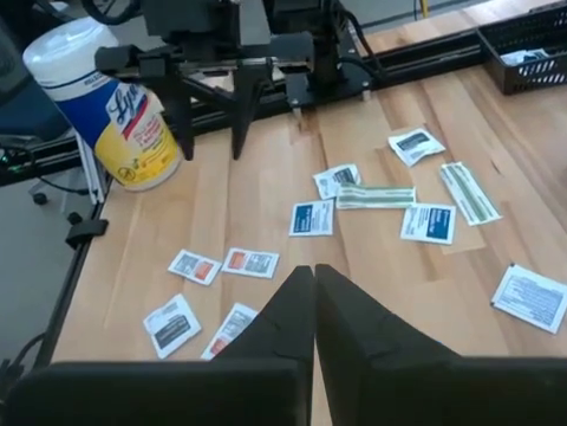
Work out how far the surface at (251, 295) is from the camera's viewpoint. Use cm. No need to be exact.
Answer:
40 centimetres from the camera.
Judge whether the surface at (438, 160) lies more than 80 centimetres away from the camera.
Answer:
No.
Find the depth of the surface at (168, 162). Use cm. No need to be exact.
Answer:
That's 55 centimetres.
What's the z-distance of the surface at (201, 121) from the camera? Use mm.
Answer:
Looks like 613 millimetres.
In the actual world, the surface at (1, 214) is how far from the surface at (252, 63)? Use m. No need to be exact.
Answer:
roughly 2.43 metres
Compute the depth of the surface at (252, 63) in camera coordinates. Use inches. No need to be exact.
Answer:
That's 12 inches.
